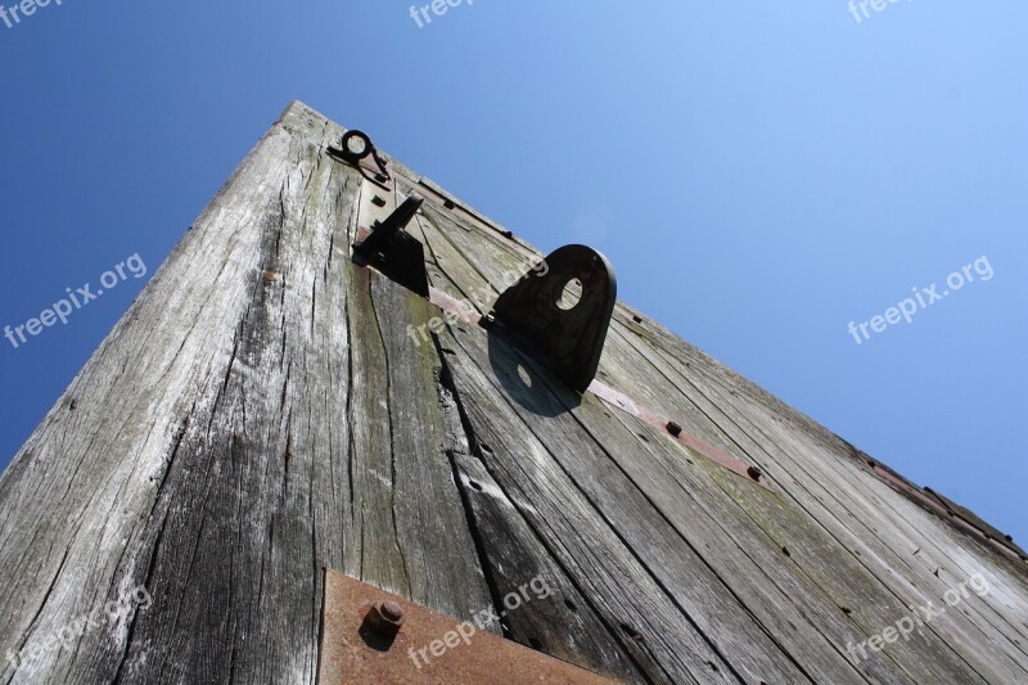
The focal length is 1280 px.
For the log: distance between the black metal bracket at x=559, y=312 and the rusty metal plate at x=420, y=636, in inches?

Roughly 30.1 in

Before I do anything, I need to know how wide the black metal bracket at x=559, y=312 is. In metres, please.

Roughly 0.142 m

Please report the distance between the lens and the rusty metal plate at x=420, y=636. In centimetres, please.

Roughly 96.8 cm

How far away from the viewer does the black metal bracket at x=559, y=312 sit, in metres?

Roughly 1.674 m

